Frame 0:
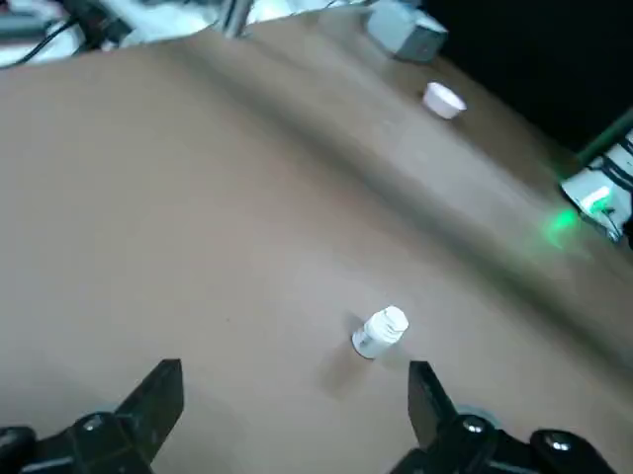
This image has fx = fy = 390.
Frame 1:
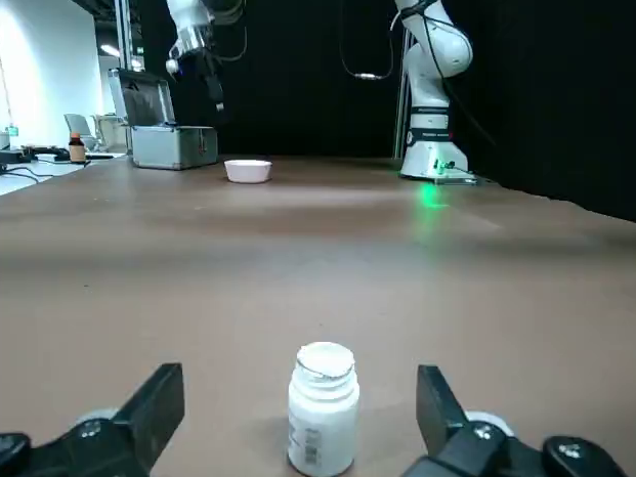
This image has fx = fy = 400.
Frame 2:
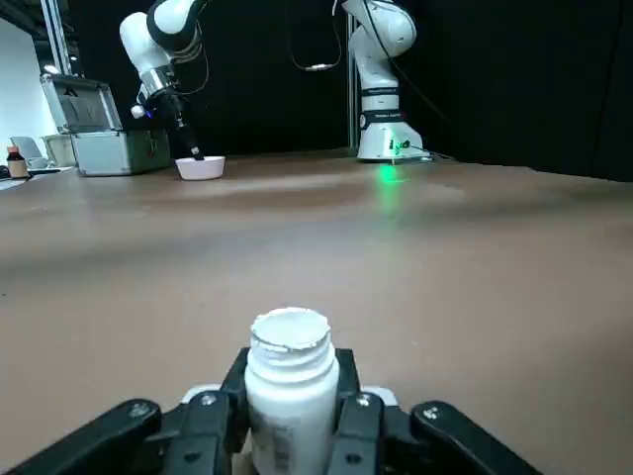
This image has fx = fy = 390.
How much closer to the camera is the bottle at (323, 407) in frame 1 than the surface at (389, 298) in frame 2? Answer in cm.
9.8
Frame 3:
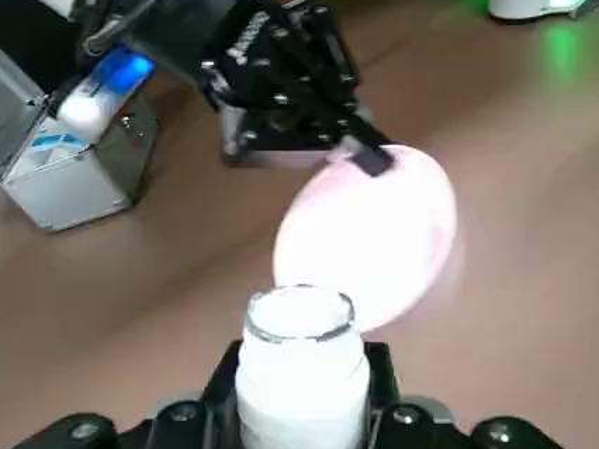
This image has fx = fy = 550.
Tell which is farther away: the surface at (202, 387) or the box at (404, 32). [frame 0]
box at (404, 32)
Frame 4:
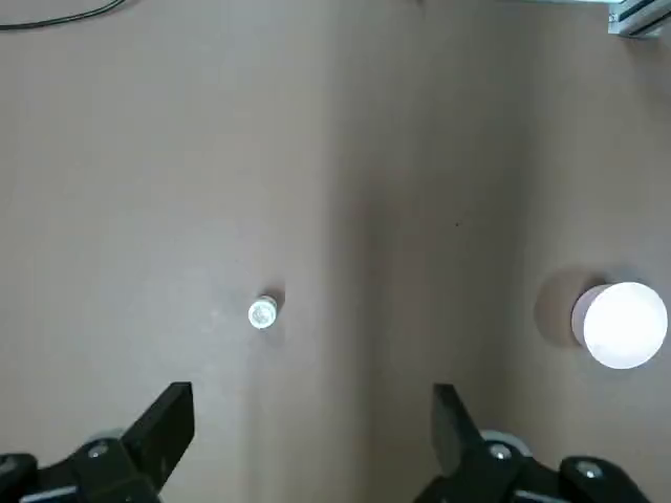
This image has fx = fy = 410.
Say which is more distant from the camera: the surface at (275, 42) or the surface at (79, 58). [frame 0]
surface at (275, 42)
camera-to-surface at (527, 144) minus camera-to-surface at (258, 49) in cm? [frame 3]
31.7
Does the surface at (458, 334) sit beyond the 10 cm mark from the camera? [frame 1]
Yes
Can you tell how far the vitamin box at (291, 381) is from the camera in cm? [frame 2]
12.2
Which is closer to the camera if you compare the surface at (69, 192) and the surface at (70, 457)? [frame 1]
surface at (70, 457)
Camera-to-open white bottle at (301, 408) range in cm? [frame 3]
12.3
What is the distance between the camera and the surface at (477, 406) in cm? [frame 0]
43.8
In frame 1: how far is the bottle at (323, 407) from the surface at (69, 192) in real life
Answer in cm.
81.2
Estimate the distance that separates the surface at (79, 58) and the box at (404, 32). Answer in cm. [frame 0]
101.0
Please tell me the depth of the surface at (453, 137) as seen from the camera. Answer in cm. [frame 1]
120.1
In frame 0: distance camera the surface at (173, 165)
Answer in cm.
43.0
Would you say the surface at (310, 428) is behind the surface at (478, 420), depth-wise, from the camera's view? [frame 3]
No
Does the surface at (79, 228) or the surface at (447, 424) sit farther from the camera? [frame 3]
surface at (79, 228)
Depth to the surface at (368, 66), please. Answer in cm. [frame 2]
109.5
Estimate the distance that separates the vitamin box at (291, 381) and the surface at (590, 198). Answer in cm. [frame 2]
60.2
